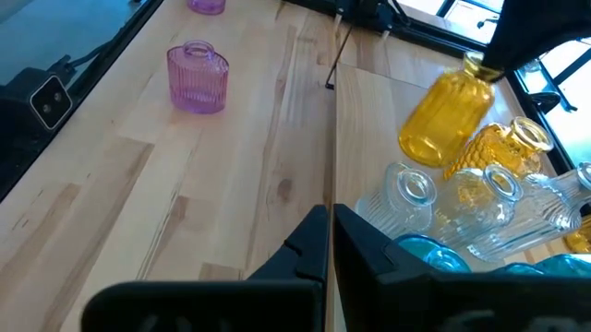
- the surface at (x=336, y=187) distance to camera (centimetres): 32.0
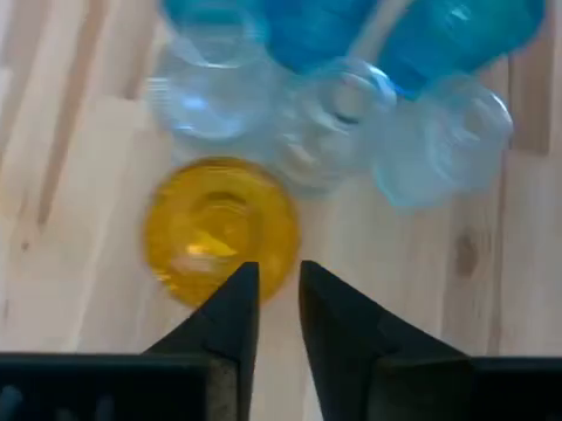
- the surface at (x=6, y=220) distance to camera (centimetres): 26.2
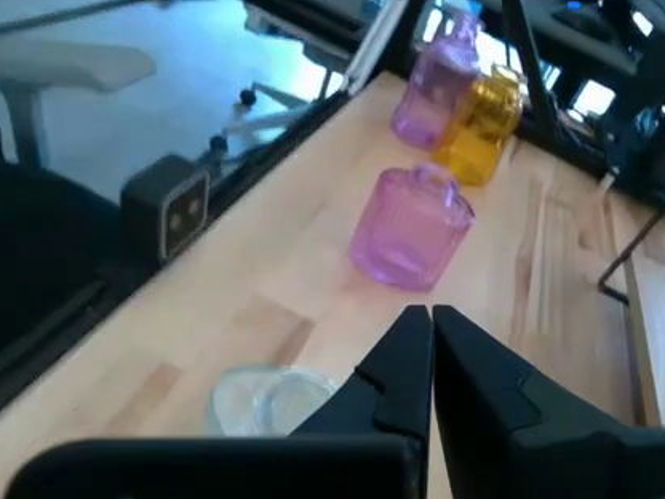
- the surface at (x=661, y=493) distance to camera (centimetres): 3.4
